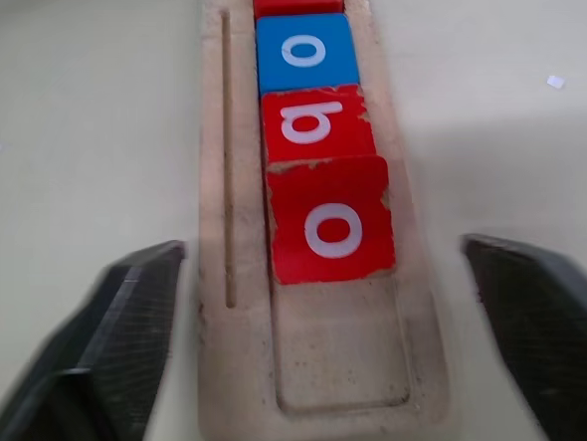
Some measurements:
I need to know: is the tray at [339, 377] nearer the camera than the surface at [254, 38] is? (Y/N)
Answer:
Y
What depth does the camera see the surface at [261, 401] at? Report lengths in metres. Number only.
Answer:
0.089
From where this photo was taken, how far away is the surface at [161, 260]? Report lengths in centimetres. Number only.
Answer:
8.1
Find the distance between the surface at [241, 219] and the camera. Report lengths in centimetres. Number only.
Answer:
10.6
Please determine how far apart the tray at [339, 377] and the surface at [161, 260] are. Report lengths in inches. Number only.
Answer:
1.9
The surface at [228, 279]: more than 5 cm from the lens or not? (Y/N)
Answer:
Y
